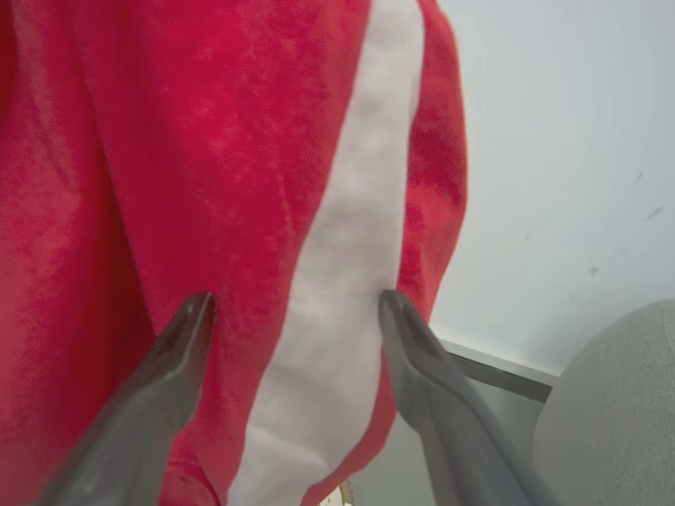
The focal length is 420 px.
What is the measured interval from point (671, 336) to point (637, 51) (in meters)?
0.282

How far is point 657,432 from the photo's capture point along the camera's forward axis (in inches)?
11.43

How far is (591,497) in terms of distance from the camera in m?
0.305

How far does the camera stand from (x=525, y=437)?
1.918 feet

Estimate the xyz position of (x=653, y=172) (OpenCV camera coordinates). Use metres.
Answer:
(0.343, -0.087, 0.472)

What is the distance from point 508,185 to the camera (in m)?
0.540

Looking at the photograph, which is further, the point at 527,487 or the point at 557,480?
the point at 557,480

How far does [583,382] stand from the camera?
411mm

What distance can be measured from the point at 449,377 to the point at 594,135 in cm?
50.4

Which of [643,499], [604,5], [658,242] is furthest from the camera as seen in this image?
[658,242]

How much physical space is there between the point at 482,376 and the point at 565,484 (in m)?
0.311

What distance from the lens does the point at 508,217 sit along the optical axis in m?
0.556

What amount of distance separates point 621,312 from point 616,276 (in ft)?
0.177

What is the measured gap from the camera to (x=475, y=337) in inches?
25.81

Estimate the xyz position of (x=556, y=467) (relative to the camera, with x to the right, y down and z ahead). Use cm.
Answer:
(20.6, 20.1, 37.9)

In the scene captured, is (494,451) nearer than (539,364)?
Yes

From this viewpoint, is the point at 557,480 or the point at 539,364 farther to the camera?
the point at 539,364

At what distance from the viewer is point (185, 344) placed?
0.278 ft

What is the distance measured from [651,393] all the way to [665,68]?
12.64 inches

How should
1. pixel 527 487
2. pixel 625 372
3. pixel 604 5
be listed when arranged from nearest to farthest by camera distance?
1. pixel 527 487
2. pixel 625 372
3. pixel 604 5

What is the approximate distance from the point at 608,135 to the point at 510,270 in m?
0.196

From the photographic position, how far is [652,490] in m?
0.262

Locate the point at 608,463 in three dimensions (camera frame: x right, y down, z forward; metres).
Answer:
(0.209, 0.162, 0.311)
